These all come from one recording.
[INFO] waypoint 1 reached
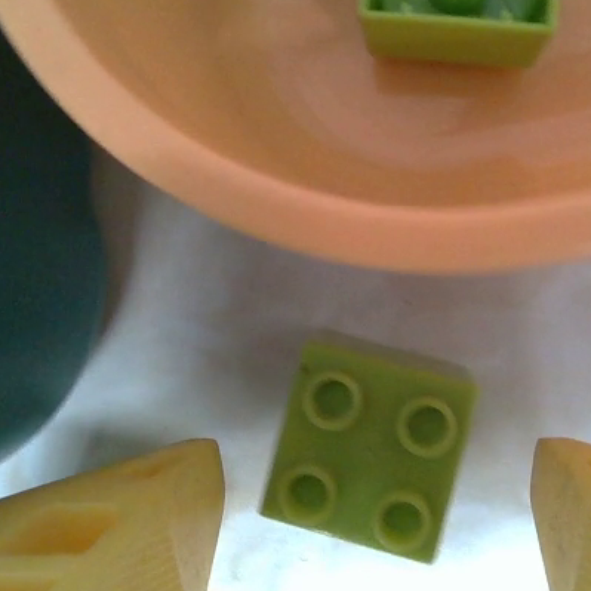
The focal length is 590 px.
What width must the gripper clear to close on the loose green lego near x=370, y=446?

0.031 m

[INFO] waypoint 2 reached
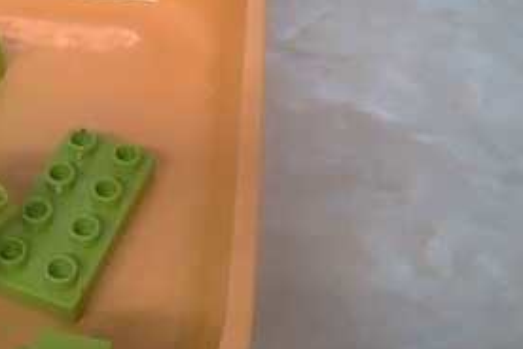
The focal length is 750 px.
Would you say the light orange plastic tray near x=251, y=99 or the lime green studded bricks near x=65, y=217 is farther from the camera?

The lime green studded bricks, by depth.

